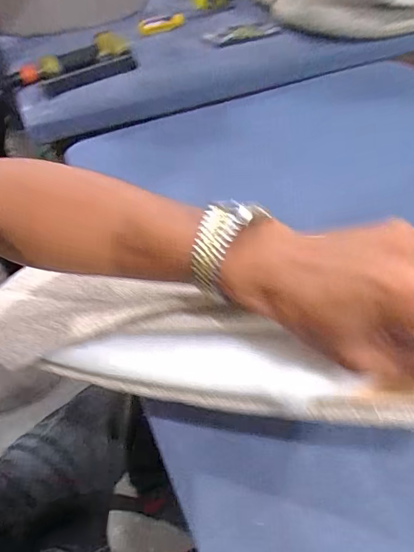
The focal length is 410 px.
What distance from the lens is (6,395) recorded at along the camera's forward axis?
1.30m

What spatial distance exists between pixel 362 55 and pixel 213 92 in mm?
318

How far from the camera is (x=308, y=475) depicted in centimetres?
32.3

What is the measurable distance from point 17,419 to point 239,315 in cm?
111.6

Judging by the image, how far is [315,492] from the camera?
0.31m

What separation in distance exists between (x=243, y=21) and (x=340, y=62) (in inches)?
11.24

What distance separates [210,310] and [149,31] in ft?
3.19

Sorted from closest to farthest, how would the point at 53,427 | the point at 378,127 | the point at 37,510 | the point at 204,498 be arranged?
the point at 204,498, the point at 37,510, the point at 53,427, the point at 378,127

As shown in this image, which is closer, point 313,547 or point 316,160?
point 313,547

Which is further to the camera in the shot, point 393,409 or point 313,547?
point 313,547

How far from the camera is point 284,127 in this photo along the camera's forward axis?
2.621 feet

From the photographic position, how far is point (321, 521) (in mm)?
301

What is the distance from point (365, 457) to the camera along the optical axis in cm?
32.7

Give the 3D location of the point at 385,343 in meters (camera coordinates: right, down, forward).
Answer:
(0.089, 0.034, 0.205)

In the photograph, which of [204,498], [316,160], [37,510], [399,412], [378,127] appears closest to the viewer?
[399,412]

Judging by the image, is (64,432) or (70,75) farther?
(70,75)

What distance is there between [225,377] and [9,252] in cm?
18.1

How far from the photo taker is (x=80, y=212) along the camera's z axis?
0.28 metres

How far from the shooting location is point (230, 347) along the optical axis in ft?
0.91

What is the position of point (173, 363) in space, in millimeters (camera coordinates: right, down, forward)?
(-24, 62, 292)

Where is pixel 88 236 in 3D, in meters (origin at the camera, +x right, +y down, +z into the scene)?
(-0.079, -0.026, 0.275)

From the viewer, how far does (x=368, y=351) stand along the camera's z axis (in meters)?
0.21

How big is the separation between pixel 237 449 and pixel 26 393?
1.15m
